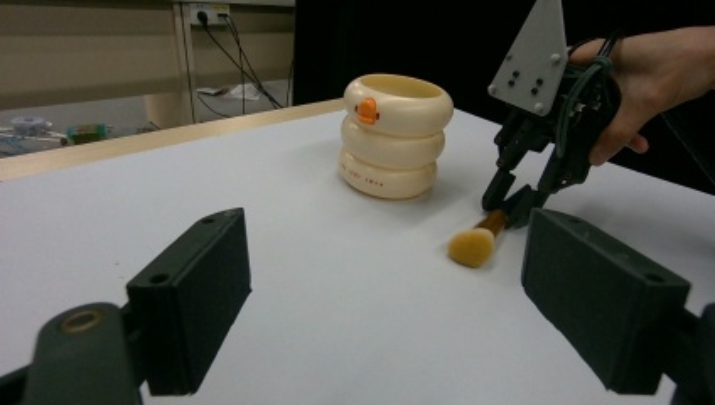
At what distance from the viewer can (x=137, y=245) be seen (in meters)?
0.264

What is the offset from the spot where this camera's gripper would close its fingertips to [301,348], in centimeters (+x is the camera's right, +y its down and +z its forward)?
(-4.2, 7.6, 9.6)

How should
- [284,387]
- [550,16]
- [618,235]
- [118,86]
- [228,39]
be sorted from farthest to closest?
[228,39]
[118,86]
[618,235]
[550,16]
[284,387]

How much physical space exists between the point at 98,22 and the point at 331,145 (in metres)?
1.441

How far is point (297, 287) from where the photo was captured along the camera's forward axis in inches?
9.80

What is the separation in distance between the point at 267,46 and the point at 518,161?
1.810 m

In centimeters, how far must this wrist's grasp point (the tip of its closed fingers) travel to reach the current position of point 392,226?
21.2

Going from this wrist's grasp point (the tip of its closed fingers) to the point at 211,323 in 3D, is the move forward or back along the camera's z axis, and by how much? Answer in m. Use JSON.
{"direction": "back", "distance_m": 0.035}

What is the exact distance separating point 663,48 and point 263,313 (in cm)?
34.4

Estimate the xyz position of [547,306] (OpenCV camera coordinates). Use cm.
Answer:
(4.8, 2.6, 9.1)

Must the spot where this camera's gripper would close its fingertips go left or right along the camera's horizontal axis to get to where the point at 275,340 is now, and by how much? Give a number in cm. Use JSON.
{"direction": "left", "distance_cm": 5.7}

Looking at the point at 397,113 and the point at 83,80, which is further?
the point at 83,80

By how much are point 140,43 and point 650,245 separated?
5.811 ft

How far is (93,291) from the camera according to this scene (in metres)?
0.225

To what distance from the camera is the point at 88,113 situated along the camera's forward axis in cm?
187.6

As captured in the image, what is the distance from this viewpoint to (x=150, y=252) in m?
0.261

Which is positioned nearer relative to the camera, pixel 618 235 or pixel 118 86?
pixel 618 235

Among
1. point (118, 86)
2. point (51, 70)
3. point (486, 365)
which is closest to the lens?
point (486, 365)

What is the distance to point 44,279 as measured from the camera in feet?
0.748

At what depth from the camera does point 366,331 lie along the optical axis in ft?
0.740

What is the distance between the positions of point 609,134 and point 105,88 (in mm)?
1765

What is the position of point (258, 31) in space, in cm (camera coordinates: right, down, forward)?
(-48.7, -84.5, 179.5)

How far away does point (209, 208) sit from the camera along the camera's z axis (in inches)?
12.36

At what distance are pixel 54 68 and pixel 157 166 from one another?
4.668 feet

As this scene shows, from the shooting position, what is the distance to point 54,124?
1879 millimetres

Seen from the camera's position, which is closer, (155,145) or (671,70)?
(671,70)

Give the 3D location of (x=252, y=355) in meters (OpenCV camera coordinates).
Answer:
(-0.059, 0.084, 0.202)
